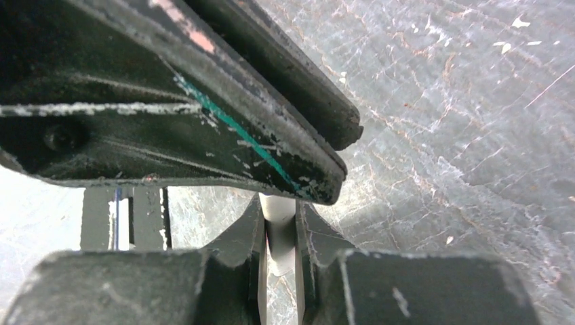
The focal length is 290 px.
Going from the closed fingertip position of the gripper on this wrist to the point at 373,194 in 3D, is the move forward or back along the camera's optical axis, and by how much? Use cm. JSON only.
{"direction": "forward", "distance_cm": 7.5}

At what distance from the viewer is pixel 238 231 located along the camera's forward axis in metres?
0.093

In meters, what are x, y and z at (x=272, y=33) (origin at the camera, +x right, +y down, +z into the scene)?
(-0.003, -0.028, 0.064)

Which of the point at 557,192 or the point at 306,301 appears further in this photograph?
the point at 557,192

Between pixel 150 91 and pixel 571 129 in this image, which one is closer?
pixel 150 91

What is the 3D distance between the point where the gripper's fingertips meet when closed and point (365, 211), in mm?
97

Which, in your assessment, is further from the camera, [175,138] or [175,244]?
[175,244]

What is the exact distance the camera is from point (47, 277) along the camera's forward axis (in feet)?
0.108

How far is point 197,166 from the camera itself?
0.074 metres

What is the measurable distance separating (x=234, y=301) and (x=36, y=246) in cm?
42.2

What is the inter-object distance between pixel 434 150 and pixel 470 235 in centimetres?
6.5

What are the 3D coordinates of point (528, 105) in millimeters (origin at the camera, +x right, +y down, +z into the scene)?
(172, -41, 207)

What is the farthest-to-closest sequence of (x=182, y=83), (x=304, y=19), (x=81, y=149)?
(x=304, y=19) > (x=81, y=149) > (x=182, y=83)

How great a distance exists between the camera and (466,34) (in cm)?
24.5

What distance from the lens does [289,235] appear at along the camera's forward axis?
115mm

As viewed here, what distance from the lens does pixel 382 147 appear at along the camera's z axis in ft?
0.774

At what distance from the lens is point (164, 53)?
0.052m

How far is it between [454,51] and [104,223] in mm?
386

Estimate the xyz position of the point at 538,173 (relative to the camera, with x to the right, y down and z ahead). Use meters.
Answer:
(0.165, 0.007, 0.189)

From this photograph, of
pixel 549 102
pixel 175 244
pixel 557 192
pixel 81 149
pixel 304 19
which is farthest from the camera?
pixel 304 19

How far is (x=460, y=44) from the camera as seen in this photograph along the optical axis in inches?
9.59

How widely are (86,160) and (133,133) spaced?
0.016 meters

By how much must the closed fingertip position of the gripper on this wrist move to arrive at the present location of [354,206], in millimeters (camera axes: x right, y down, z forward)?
(55, 17, 77)

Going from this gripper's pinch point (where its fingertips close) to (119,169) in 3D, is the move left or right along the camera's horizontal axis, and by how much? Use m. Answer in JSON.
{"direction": "left", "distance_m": 0.041}

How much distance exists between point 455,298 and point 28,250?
1.548ft

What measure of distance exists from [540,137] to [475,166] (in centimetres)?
4.5

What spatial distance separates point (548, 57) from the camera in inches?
8.40
